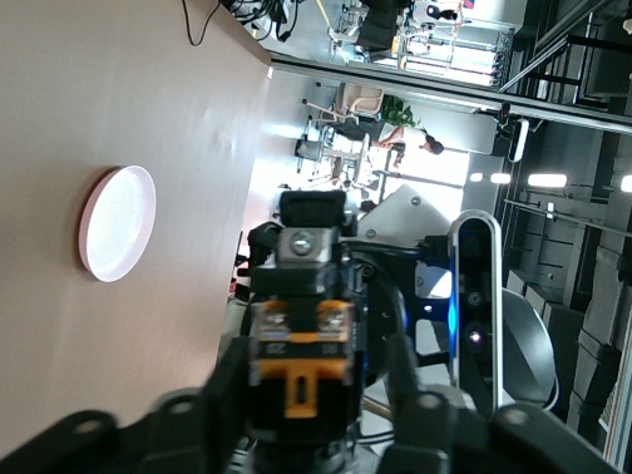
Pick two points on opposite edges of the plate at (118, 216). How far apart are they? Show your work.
Physical size ≈ 18.1 cm
Edges: (98, 279), (135, 166)
Apparent size = √((135 − 98)² + (279 − 166)²) = 119 px
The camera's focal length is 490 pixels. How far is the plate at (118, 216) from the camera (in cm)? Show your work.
Distance = focal length × physical size ÷ apparent size = 490 × 18.1 ÷ 119 = 74.5 cm
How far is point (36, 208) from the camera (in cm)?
58.8
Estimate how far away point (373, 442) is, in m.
0.189
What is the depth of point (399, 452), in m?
0.090
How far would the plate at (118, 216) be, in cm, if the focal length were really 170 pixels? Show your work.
Distance = focal length × physical size ÷ apparent size = 170 × 18.1 ÷ 119 = 25.9 cm
